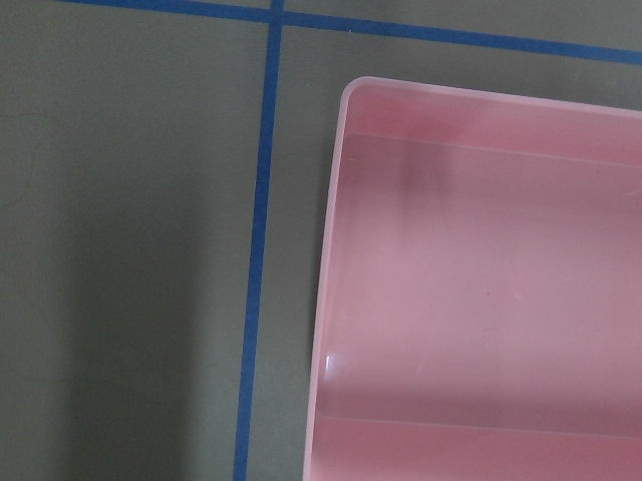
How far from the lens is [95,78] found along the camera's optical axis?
0.341 m

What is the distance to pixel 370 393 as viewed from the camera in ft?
1.180

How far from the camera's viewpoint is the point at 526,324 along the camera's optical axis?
366 mm

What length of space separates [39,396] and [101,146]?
0.193 m

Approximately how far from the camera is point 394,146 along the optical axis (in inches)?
13.89

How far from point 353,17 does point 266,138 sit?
4.48 inches

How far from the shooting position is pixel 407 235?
0.357m

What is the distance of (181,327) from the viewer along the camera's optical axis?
0.351 meters

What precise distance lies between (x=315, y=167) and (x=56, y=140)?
0.192m

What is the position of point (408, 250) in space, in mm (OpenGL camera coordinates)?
(67, -8, -357)

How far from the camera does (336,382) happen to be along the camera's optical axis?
35.7 cm

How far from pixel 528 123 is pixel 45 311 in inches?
14.30

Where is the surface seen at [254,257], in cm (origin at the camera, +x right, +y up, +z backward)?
(-5.2, -1.4, -35.3)

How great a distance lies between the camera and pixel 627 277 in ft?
1.211

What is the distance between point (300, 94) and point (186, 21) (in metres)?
0.100

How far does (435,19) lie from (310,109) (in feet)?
0.391

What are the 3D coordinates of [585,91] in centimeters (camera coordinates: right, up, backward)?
(20.7, 11.6, -36.4)

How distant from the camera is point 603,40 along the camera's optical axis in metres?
0.364
